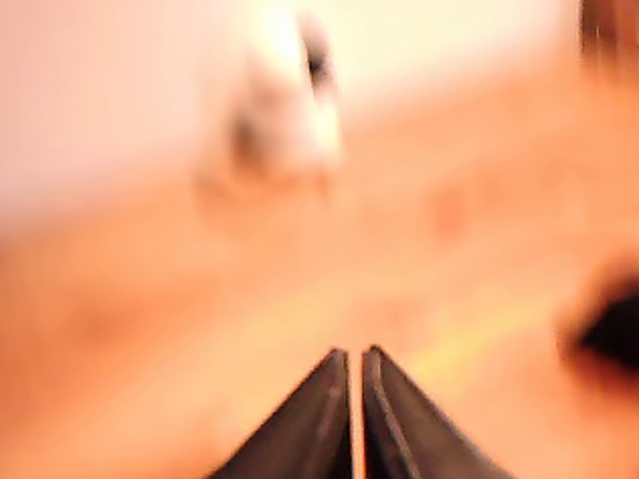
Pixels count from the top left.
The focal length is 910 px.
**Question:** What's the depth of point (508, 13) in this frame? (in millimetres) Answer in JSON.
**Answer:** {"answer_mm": 933}

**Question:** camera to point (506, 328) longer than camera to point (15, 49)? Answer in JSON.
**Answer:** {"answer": false}

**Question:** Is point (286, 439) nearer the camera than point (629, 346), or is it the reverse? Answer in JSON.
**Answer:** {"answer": "point (286, 439)"}

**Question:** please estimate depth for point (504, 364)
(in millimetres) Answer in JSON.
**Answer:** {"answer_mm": 548}

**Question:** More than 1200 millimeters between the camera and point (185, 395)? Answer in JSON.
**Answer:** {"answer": false}

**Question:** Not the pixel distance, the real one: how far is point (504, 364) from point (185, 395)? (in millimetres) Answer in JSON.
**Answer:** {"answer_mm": 191}

